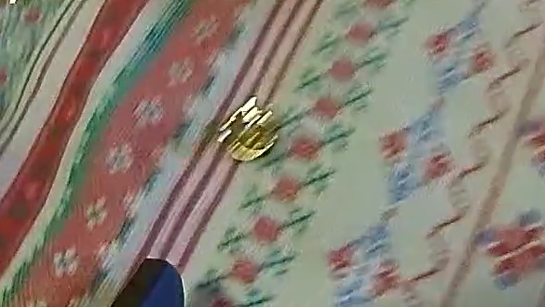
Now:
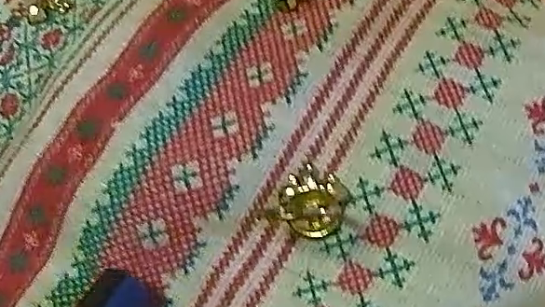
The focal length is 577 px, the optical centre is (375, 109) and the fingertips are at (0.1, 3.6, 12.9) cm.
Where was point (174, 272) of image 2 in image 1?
[138, 192]
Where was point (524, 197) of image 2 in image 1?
[428, 112]
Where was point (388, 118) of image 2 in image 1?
[312, 56]
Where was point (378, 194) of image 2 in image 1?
[303, 117]
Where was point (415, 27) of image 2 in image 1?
out of view
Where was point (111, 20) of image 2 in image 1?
out of view
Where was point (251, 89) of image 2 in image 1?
[199, 41]
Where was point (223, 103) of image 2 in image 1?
[176, 54]
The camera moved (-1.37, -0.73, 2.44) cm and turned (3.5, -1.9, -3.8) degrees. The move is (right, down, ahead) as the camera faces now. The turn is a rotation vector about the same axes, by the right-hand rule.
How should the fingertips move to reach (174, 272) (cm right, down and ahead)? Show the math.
Same point in image 1: (138, 192)
Lens distortion: too large to triangulate
Estimated depth ~ 11.1 cm
Right of the camera ~ -4.2 cm
Down from the camera ~ 3.4 cm
From the fingertips = (right, down, depth) - fingertips = (-4.2, 3.4, 11.1) - (0.1, 3.6, 12.9) = (-4.3, -0.2, -1.8) cm
Between the fingers? maybe
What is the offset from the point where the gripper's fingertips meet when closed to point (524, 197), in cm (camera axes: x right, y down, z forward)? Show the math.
Same point in image 1: (428, 112)
Lens distortion: small
Corrected for the turn = (428, 112) rotated by (-3.5, 1.9, 3.8) degrees = (446, 152)
Shift in x = 446 - 524 = -78 px
Pixels from centre = 446 - 375 = 71 px
Depth = (focal length * move right - pixels from centre * move ahead) / shift = (577 * (-1.37) - 71 * 2.44) / (-78) = (-790.49 - 173.24) / (-78) = -963.73 / (-78) = 12.4 cm
Right of the camera = (x - centre x) * depth / focal length = (524 - 375) * 12.4 / 577 = 3.2 cm
Down from the camera = (y - centre y) * depth / focal length = (197 - 109) * 12.4 / 577 = 1.9 cm
From the fingertips = (right, down, depth) - fingertips = (3.2, 1.9, 12.4) - (0.1, 3.6, 12.9) = (3.1, -1.7, -0.5) cm
Between the fingers? no
